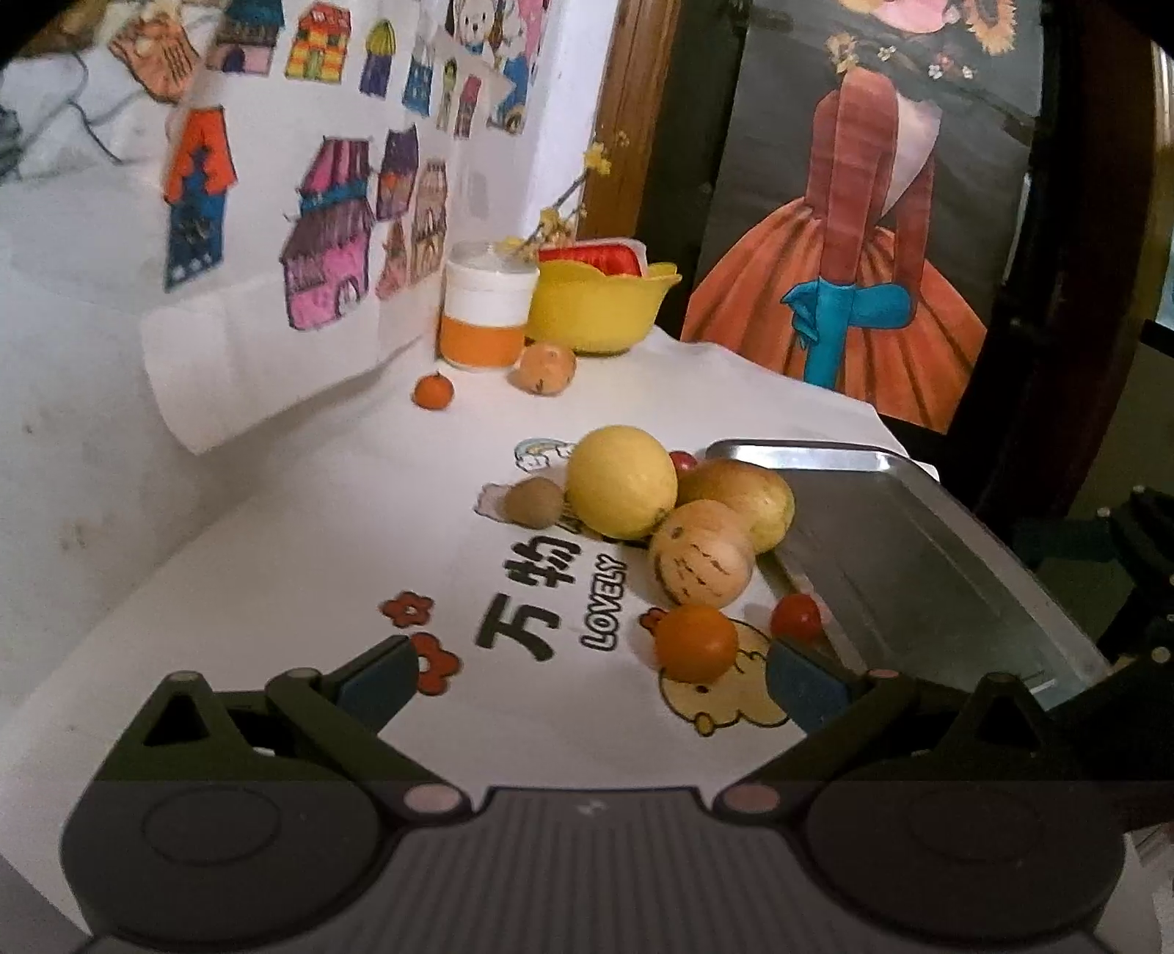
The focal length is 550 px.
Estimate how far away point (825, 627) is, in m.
0.232
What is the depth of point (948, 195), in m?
0.696
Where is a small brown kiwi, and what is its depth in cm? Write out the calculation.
Pixel: (532, 505)
Edge pixels: (506, 494), (563, 510)
Apparent size = √((563 − 506)² + (510 − 494)²) = 59 px
Actual size ≈ 3.0 cm
Depth = focal length × actual size ÷ apparent size = 550 × 3.0 ÷ 59 = 28.0 cm
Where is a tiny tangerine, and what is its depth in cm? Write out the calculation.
Pixel: (695, 637)
Edge pixels: (696, 605), (696, 683)
Apparent size = 683 − 605 = 78 px
Actual size ≈ 3.1 cm
Depth = focal length × actual size ÷ apparent size = 550 × 3.1 ÷ 78 = 21.9 cm
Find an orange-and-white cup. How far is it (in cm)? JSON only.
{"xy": [491, 286], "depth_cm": 41.8}
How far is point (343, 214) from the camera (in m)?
0.251
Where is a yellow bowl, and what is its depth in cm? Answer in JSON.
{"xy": [585, 310], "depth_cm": 49.8}
